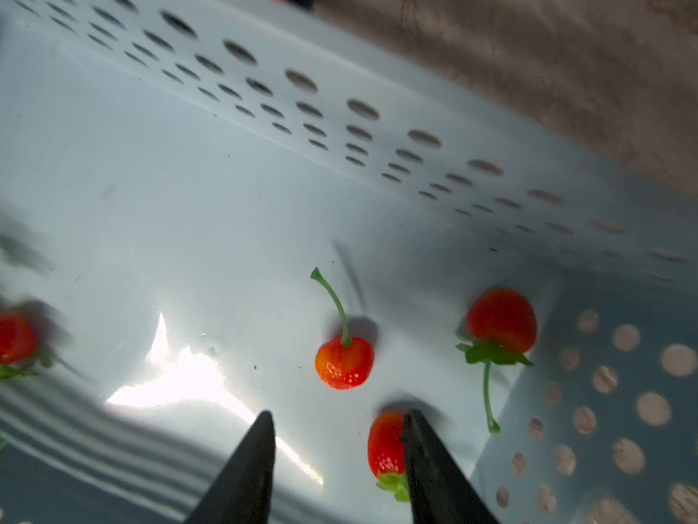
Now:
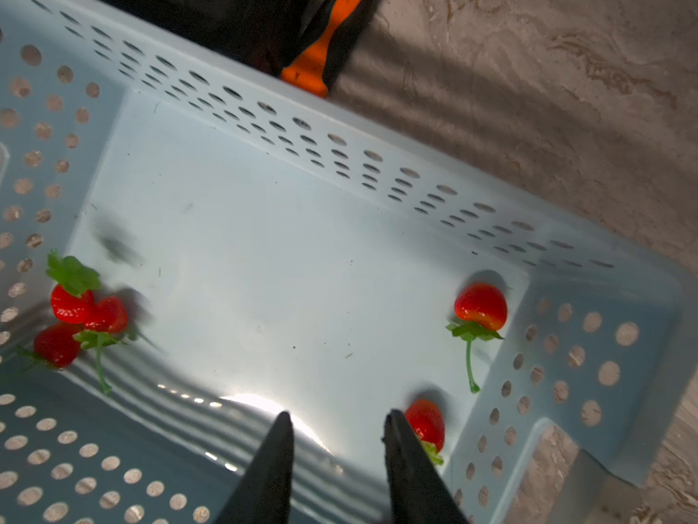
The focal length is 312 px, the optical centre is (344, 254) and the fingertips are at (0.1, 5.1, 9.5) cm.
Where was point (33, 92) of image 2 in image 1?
out of view
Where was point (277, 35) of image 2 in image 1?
out of view
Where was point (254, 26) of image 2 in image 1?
out of view
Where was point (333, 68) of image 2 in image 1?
out of view
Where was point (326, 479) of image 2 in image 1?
out of view
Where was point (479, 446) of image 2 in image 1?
[498, 497]
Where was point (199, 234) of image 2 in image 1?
[126, 227]
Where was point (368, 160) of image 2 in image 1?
[357, 120]
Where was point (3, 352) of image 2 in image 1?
out of view
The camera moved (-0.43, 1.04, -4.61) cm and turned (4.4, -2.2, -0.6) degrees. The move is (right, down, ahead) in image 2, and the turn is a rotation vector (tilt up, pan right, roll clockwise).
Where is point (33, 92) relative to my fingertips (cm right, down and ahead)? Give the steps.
Same point in image 1: out of view, so can't triangulate
Estimated depth: about 15.7 cm
Right of the camera: about -15.8 cm
Down from the camera: about -7.6 cm
From the fingertips = (right, down, depth) - fingertips = (-15.8, -7.6, 15.7) - (0.1, 5.1, 9.5) = (-15.9, -12.7, 6.2) cm
If I closed now, would that point be between the fingertips? no
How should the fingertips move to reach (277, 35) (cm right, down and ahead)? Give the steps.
Same point in image 1: out of view, so can't triangulate
Estimated depth: about 16.3 cm
Right of the camera: about -3.5 cm
Down from the camera: about -10.7 cm
From the fingertips = (right, down, depth) - fingertips = (-3.5, -10.7, 16.3) - (0.1, 5.1, 9.5) = (-3.6, -15.8, 6.8) cm
If I closed now, would that point be between the fingertips? no
